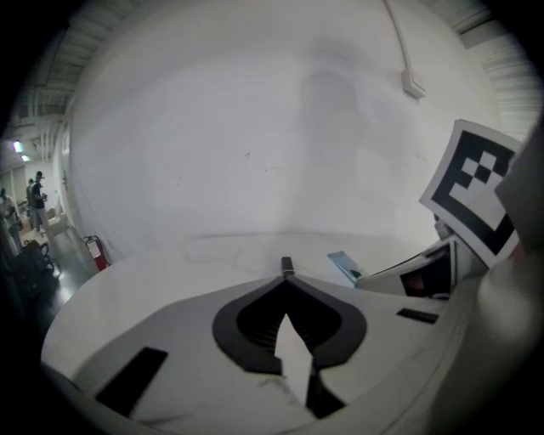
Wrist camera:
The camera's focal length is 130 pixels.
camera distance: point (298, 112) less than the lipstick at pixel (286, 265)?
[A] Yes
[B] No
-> [B]
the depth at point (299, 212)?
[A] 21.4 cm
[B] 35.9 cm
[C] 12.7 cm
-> [B]
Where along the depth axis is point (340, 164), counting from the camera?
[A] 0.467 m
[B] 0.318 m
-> [B]
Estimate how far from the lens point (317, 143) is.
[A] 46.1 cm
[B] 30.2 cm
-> [B]
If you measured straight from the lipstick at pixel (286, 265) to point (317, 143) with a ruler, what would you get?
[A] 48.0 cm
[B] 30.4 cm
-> [B]
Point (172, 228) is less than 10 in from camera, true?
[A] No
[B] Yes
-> [A]
